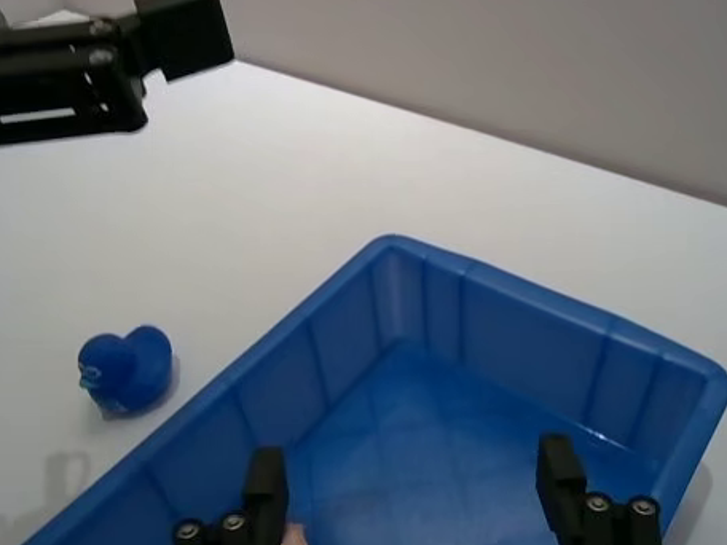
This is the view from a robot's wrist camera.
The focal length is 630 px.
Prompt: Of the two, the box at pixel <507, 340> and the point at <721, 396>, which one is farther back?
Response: box at pixel <507, 340>

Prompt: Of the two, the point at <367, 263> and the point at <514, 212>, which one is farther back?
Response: point at <514, 212>

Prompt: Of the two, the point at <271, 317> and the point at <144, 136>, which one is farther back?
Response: point at <144, 136>

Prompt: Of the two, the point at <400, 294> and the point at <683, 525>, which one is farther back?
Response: point at <400, 294>

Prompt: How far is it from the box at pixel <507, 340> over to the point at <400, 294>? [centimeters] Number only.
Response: 6.5

